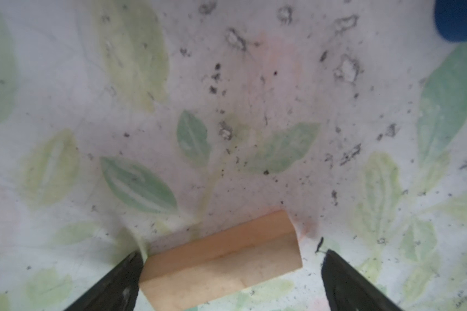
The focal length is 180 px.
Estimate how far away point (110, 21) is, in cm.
6.2
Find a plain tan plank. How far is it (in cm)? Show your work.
Pixel: (221, 264)
Opposite edges: (143, 292), (296, 237)
Size in the image = sqrt((296 - 143)^2 + (292 - 237)^2) = 163 px
True size ≈ 7.5 cm
Depth = focal length * true size / size in the image = 180 * 7.5 / 163 = 8.3 cm
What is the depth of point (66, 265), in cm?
9.2
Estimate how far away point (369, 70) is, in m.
0.08
